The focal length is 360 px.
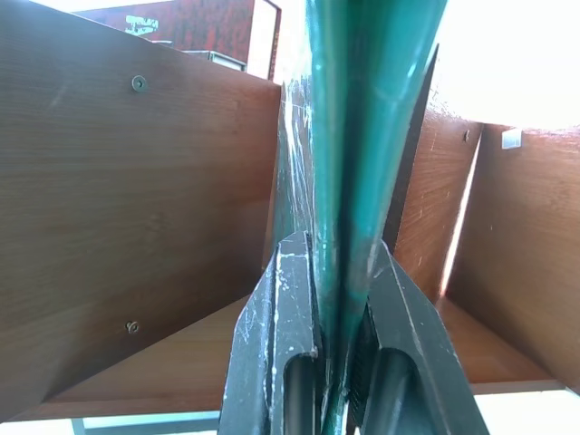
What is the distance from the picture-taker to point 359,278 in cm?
6.4

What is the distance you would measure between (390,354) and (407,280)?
1.9cm

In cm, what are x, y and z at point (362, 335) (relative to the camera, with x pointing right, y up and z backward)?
(1.3, -2.2, -6.6)

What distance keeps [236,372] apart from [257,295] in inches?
0.62

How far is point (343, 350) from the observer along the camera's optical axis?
69 mm

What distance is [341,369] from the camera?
2.78 inches

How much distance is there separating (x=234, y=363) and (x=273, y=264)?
0.023 meters

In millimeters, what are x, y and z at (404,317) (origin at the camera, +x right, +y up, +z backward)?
(21, -18, -65)

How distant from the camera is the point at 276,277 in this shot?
0.240ft

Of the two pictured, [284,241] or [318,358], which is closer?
[318,358]

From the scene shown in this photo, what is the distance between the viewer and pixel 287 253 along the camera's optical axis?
8.0 cm

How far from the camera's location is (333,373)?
7.1cm

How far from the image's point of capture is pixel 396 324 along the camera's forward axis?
64 millimetres

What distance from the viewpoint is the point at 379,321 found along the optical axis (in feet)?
0.209

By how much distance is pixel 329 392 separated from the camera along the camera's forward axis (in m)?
0.073

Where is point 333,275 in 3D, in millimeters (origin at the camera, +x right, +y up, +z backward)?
(8, -10, -64)

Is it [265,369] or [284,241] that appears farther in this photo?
[284,241]

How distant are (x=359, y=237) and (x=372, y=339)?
0.060 feet
